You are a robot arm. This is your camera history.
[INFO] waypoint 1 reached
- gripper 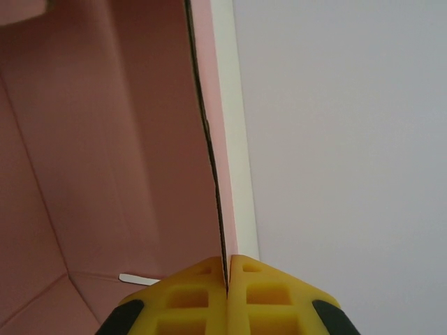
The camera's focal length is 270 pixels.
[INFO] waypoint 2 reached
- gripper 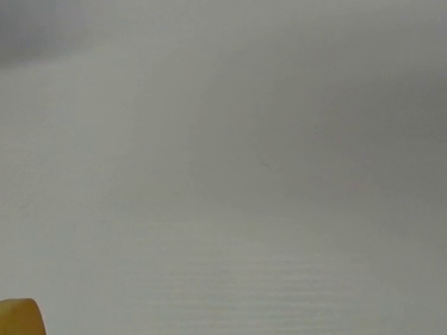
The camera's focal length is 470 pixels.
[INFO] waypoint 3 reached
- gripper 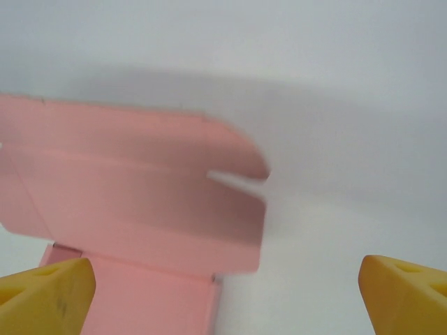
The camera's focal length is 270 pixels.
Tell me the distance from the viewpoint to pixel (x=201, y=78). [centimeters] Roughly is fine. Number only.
33
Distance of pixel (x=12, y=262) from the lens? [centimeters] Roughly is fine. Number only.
28
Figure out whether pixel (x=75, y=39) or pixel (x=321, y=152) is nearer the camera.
pixel (x=321, y=152)
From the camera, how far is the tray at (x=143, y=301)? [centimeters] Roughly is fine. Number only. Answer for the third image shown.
25
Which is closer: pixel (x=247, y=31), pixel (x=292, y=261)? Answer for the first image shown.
pixel (x=247, y=31)
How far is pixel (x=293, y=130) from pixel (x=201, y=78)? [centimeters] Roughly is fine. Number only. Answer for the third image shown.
13
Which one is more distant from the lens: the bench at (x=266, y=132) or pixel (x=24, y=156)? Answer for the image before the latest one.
pixel (x=24, y=156)
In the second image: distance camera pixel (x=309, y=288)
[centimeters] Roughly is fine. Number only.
19
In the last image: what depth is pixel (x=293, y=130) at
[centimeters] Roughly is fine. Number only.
29
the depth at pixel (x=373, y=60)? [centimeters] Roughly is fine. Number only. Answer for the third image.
31
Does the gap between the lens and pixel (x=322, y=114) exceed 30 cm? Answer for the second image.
no
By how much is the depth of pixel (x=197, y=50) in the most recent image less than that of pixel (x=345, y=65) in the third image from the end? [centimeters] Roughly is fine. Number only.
5
